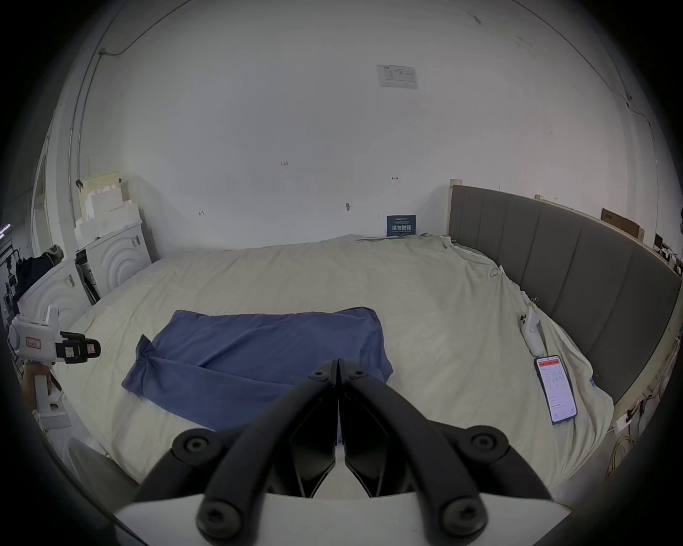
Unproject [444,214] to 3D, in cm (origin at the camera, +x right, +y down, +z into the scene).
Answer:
(61.7, -35.9, 109.3)

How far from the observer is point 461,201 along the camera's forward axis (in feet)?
2.79

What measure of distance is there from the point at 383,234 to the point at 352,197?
28.1cm

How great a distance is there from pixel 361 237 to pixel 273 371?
0.88m

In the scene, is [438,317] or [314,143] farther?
[314,143]

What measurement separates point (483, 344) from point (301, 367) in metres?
0.39

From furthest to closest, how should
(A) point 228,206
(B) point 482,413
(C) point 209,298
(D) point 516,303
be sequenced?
(A) point 228,206, (C) point 209,298, (D) point 516,303, (B) point 482,413

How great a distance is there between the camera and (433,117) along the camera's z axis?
0.84 m

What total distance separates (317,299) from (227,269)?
0.53m

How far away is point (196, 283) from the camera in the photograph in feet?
2.35

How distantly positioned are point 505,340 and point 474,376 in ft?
0.45

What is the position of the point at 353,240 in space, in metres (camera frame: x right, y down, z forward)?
(0.060, -0.179, 1.070)

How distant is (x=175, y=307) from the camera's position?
552 millimetres

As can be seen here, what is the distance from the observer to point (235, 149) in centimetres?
93.8

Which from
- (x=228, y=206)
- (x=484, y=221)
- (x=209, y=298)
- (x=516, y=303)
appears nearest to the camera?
(x=516, y=303)

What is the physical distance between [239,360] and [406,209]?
1.09 m

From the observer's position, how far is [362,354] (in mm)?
378

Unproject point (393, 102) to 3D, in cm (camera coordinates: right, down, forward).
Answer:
(28.3, -93.2, 82.3)

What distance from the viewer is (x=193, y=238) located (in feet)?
3.88

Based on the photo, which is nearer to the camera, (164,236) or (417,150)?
(417,150)

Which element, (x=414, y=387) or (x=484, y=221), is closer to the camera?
(x=414, y=387)

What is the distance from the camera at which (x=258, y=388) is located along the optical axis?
32.2 cm

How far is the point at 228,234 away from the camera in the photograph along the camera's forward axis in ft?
3.84
